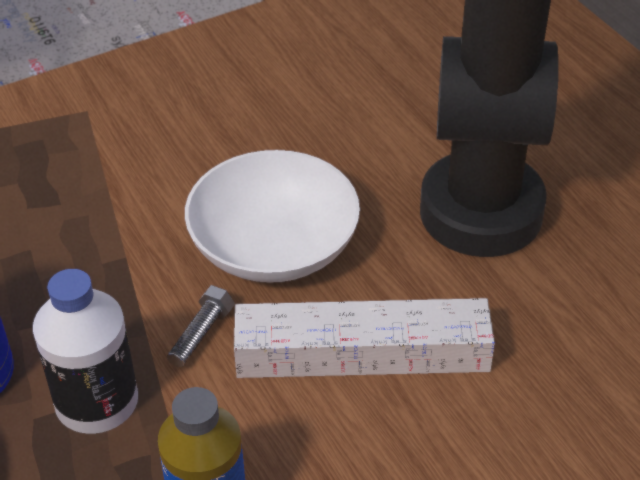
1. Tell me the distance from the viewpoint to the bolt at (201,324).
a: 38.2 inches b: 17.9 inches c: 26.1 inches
a
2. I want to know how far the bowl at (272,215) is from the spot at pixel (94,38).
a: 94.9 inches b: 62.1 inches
b
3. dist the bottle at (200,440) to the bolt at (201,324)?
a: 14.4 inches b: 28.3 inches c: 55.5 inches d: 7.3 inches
d
